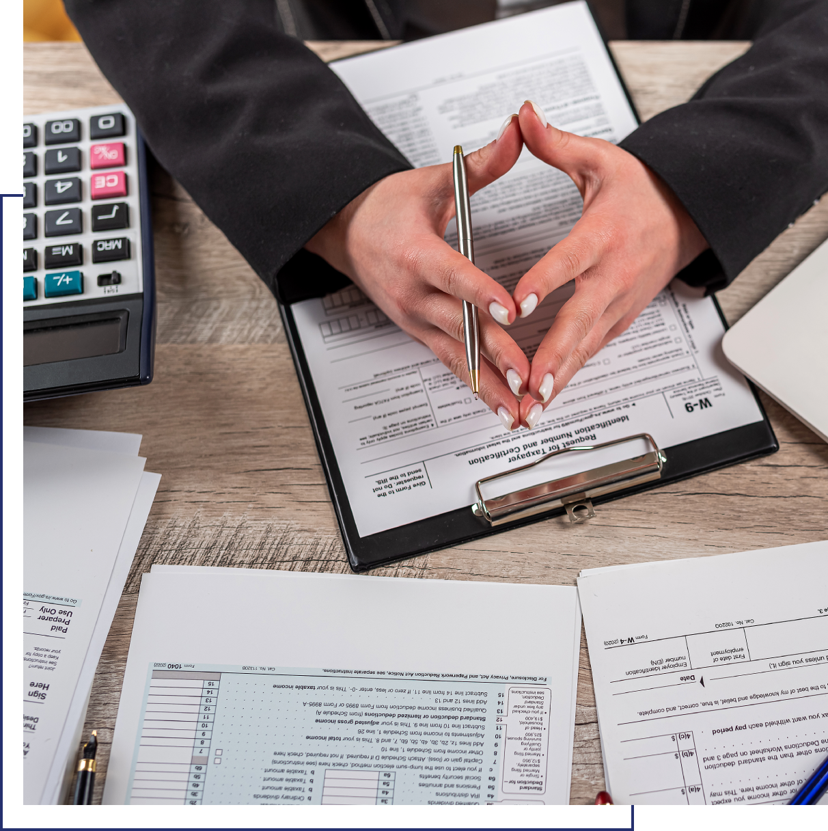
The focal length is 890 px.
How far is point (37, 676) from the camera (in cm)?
42.6
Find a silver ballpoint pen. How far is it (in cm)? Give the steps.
Location: (468, 252)
Edge pixels: (458, 145), (475, 396)
Span in the image = √((475 - 458)² + (396 - 145)²) = 252 px
Real span ≈ 12.0 cm
Distance from the camera = focal length · real span / span in the image = 890 · 12.0 / 252 = 42.4 cm
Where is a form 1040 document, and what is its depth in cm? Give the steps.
Location: (346, 692)
Edge pixels: (123, 692), (572, 689)
Span in the image = √((572 - 123)² + (692 - 689)²) = 449 px
Real span ≈ 21.6 cm
Distance from the camera = focal length · real span / span in the image = 890 · 21.6 / 449 = 42.8 cm
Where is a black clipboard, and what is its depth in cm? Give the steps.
Location: (561, 499)
Edge pixels: (324, 474), (769, 424)
Span in the image = √((769 - 324)² + (474 - 424)²) = 448 px
Real span ≈ 22.8 cm
Distance from the camera = focal length · real span / span in the image = 890 · 22.8 / 448 = 45.3 cm
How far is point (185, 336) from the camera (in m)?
0.493
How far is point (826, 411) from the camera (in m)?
0.452
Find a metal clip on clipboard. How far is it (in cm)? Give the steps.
Location: (570, 484)
Edge pixels: (473, 511), (666, 458)
Span in the image = √((666 - 473)² + (511 - 458)²) = 200 px
Real span ≈ 10.1 cm
Distance from the camera = focal length · real span / span in the image = 890 · 10.1 / 200 = 44.9 cm
